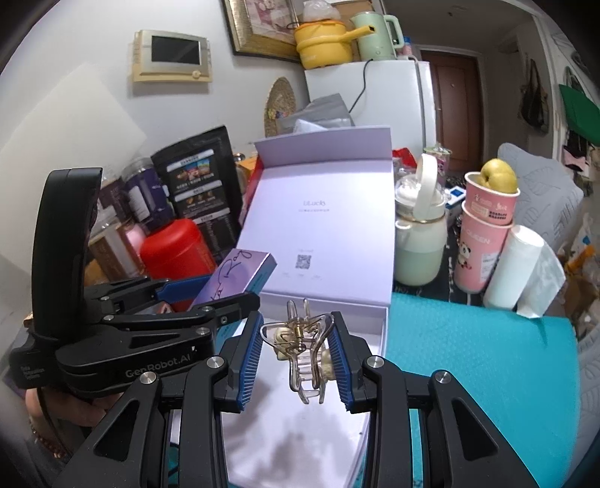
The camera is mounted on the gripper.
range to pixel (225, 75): 508 millimeters
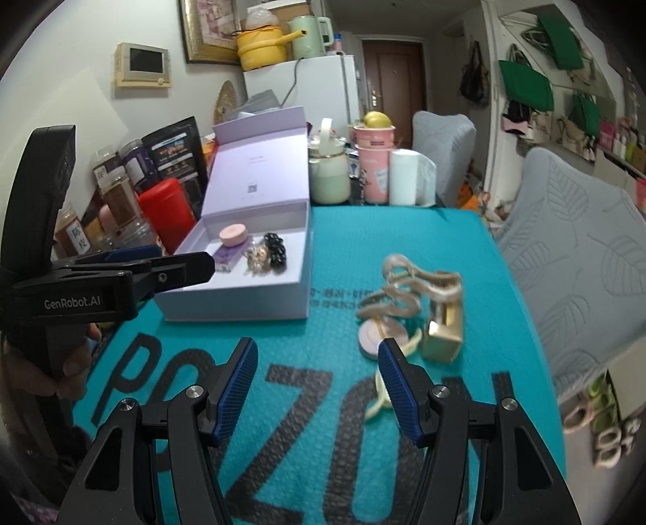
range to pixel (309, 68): 802 millimeters
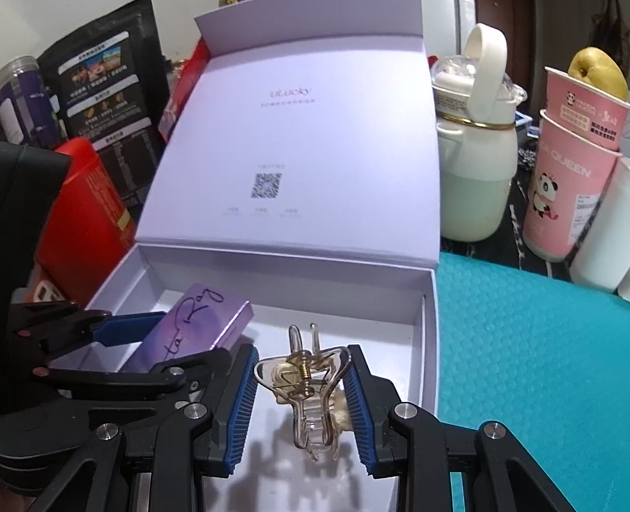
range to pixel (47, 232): 168 millimeters
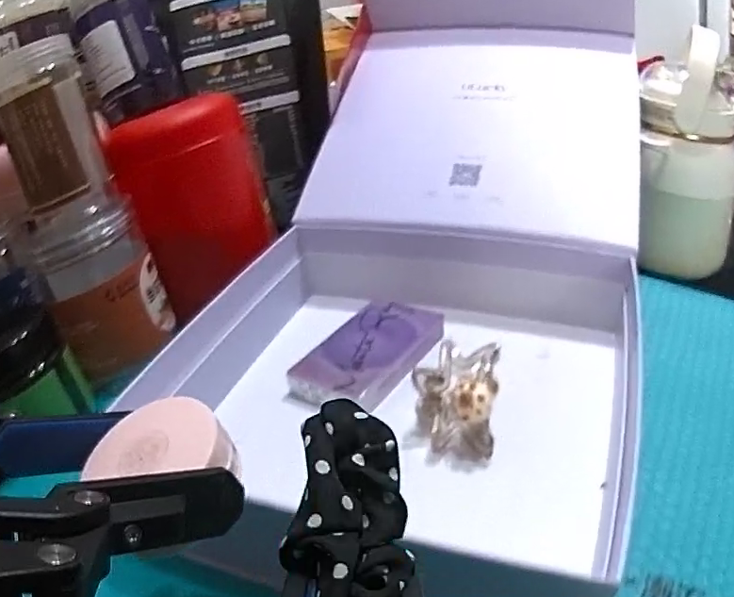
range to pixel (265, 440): 291 millimeters
